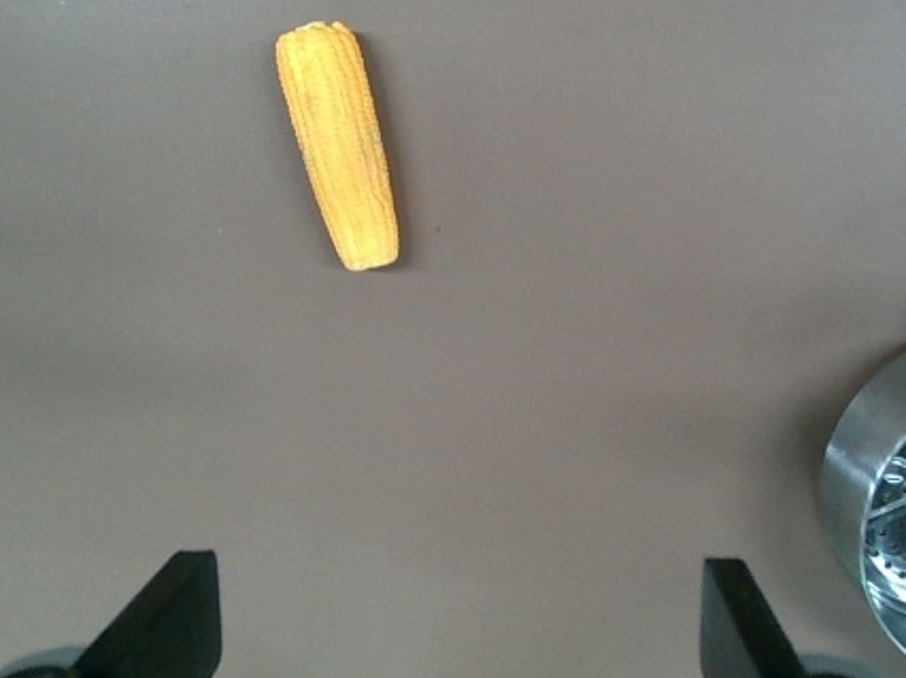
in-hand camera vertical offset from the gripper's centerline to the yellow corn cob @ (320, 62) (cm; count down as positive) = -14.9
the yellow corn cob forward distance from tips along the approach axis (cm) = 34.5
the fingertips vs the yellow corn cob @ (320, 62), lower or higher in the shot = lower
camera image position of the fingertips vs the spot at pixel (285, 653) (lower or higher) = higher
